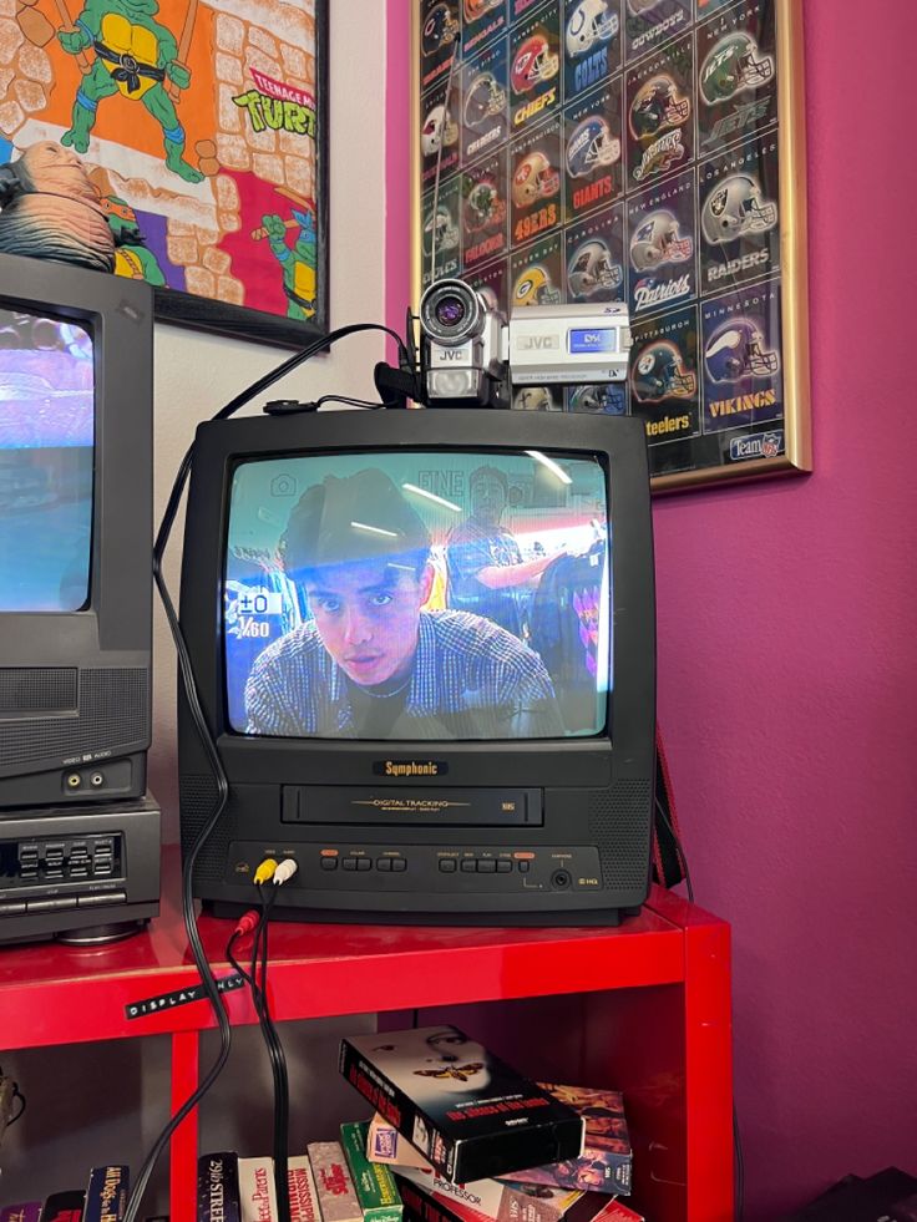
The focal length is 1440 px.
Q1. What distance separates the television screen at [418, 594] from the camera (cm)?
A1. 108.7 centimetres

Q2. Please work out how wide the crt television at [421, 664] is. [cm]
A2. 35.9 centimetres

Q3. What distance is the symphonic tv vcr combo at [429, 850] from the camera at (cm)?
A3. 106.1 centimetres

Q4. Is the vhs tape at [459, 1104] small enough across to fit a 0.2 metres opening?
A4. yes

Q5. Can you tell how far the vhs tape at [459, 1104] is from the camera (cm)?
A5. 102.0 centimetres

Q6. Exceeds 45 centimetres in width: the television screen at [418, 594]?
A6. no

